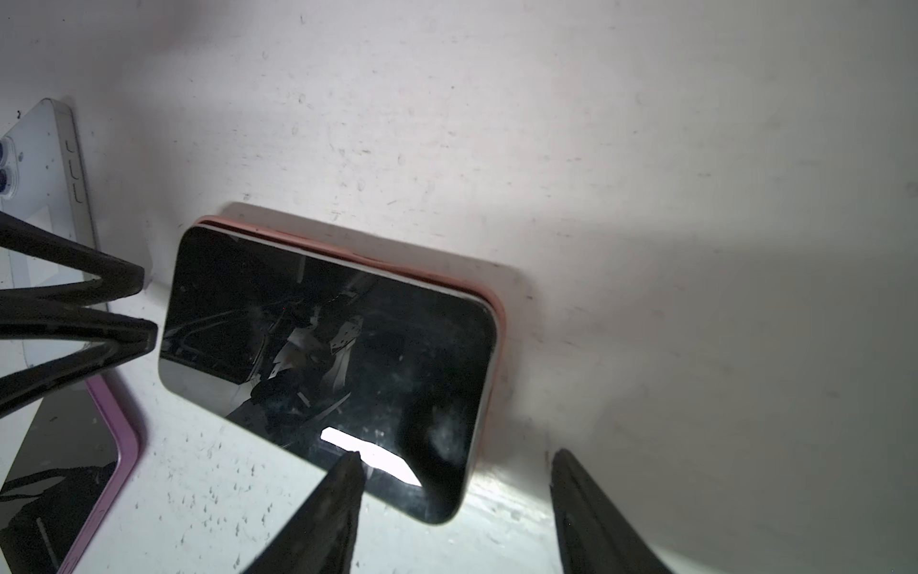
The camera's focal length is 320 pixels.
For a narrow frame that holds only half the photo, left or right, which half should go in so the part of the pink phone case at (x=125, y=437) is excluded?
right
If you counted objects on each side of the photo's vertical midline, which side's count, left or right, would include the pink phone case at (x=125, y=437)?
left
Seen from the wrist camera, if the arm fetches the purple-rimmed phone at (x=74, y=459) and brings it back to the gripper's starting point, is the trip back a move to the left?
no
